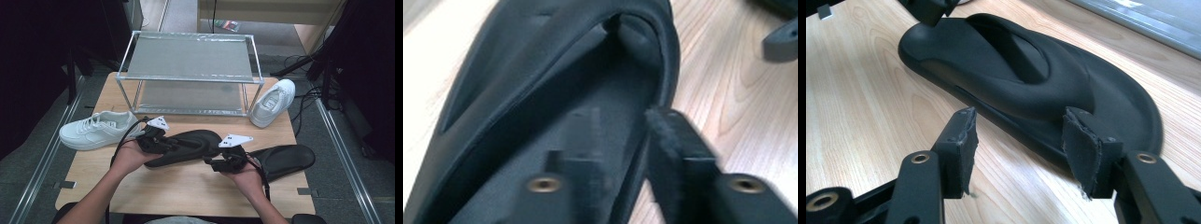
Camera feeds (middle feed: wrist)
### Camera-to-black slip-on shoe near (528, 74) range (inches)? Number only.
6

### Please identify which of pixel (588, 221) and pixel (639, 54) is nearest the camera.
pixel (588, 221)

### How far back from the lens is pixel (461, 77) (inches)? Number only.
7

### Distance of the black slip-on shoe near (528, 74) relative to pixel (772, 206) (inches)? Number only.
4

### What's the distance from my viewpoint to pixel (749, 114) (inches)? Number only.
9

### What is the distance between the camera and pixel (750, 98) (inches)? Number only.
9

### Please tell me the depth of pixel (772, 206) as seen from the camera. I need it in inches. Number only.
3

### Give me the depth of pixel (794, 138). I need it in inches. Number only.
9

